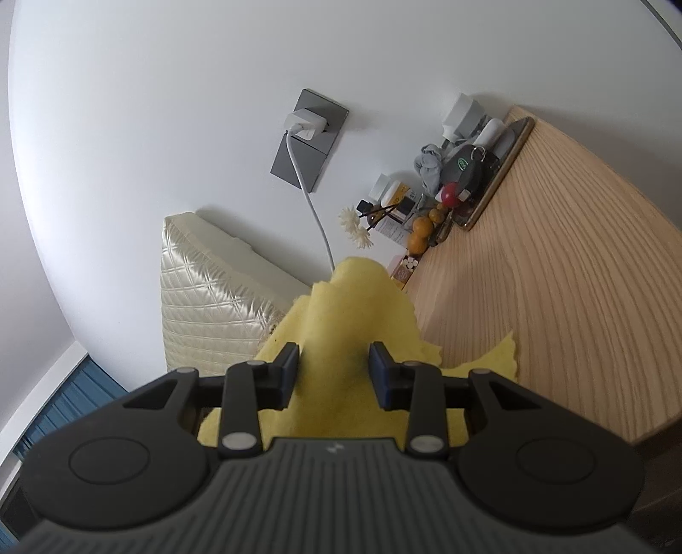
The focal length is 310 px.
[request] Depth of the surface at [167, 205] from the viewer? Reply in plain English.
[reply] Around 26.6 inches.
[request] Camera distance of the surface at [418, 33]? Reply in plain English.
[reply] The camera is 12.5 inches from the surface at [418, 33].
[request] What's the range from the camera to the surface at [534, 59]? Reply in plain English.
[reply] I'd say 10.8 inches.
[request] how far past the surface at [382, 88] is the surface at [214, 127], depth-wise
Reply in plain English.
[reply] Approximately 5.0 inches.
